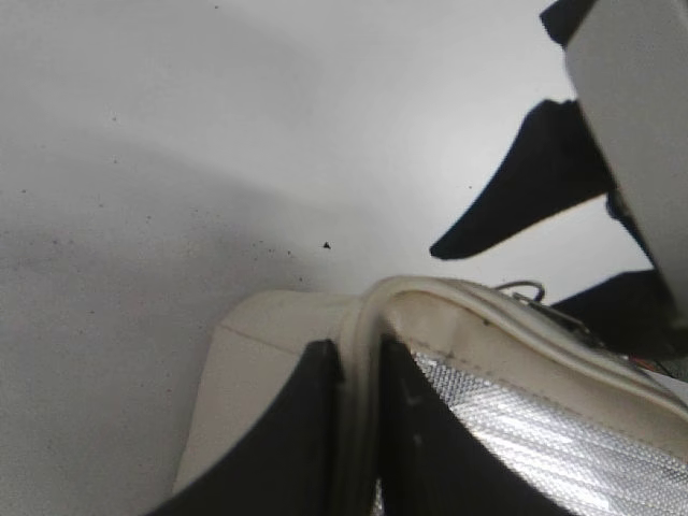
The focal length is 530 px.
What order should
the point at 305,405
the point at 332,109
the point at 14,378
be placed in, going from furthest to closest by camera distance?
the point at 332,109 > the point at 14,378 > the point at 305,405

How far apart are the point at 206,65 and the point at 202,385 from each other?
0.485ft

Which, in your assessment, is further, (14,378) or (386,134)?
(386,134)

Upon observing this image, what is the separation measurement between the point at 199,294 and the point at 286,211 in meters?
0.056

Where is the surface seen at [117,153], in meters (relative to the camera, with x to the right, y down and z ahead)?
(-0.100, -0.039, 0.236)

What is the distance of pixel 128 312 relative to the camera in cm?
23.0

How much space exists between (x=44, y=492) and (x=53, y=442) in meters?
0.020

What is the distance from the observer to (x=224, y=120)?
0.252 metres

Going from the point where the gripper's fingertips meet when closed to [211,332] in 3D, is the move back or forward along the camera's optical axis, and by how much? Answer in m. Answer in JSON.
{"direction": "forward", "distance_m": 0.120}

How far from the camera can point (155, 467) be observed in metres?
0.227

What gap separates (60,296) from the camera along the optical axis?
0.733ft

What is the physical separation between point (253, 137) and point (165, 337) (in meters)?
0.101

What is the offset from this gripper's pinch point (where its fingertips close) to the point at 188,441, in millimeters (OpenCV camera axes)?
(-69, 51, 109)

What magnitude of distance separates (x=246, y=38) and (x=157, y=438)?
189 millimetres

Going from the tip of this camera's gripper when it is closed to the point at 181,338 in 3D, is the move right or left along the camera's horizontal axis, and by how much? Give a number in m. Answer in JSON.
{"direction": "left", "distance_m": 0.075}

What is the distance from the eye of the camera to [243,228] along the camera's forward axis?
25.0cm

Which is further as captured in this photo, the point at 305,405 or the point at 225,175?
the point at 225,175

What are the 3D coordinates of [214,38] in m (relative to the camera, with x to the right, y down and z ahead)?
(-0.062, -0.097, 0.255)

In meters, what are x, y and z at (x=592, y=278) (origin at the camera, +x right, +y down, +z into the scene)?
(0.148, 0.023, 0.317)

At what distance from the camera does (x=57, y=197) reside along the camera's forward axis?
22.7cm

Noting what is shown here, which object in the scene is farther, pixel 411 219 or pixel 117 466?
pixel 411 219

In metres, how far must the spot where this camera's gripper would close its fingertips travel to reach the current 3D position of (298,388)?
0.029

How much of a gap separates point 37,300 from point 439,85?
0.222m

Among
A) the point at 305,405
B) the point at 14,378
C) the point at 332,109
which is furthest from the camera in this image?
the point at 332,109

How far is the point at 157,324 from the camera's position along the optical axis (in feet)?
0.766

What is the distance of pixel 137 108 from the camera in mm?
241

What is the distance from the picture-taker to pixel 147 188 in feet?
0.783
